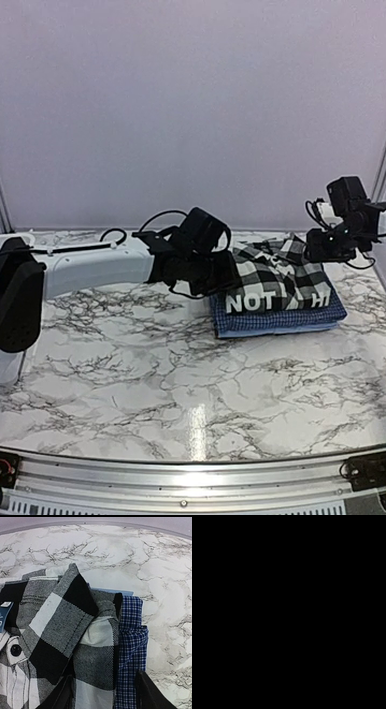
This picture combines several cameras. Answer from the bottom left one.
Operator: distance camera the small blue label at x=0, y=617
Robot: 0.119 m
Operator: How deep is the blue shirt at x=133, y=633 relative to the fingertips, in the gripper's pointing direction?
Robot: 0.060 m
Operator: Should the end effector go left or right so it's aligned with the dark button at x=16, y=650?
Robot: left
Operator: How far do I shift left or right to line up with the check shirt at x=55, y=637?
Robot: left by 0.037 m
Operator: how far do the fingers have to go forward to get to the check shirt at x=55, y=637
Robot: 0.026 m
